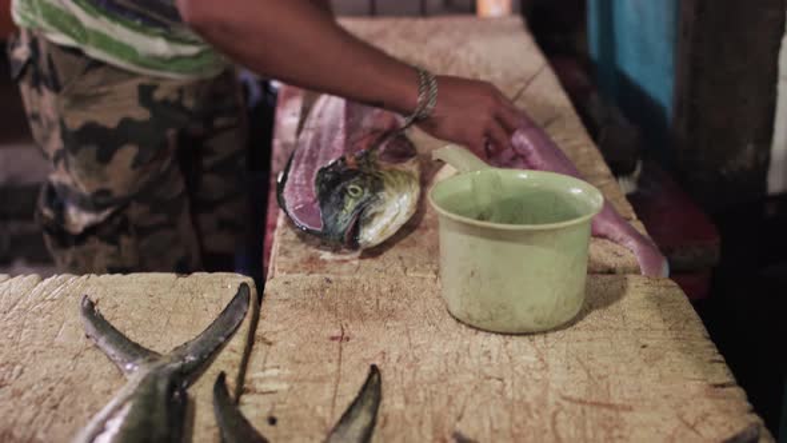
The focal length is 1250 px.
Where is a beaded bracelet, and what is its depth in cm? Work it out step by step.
Position in the image: (423, 98)
Edge pixels: (410, 126), (430, 72)
Size in pixels = √((430 - 410)² + (126 - 72)²) = 58 px
Actual size ≈ 6.7 cm
Depth = focal length × actual size / size in pixels = 1250 × 6.7 / 58 = 144.4 cm
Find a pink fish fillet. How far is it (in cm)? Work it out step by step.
Position in the image: (606, 220)
Edge pixels: (514, 135), (667, 274)
Size in pixels = √((667 - 514)² + (274 - 135)²) = 207 px
Actual size ≈ 24.0 cm
Depth = focal length × actual size / size in pixels = 1250 × 24.0 / 207 = 144.9 cm
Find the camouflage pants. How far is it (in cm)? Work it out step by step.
Position in the image: (132, 162)
Edge pixels: (10, 44), (231, 258)
Size in pixels = √((231 - 10)² + (258 - 44)²) = 308 px
Actual size ≈ 43.8 cm
Depth = focal length × actual size / size in pixels = 1250 × 43.8 / 308 = 177.8 cm
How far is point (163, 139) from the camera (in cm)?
176.6
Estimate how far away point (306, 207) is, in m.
1.388
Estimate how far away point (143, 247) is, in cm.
181.6
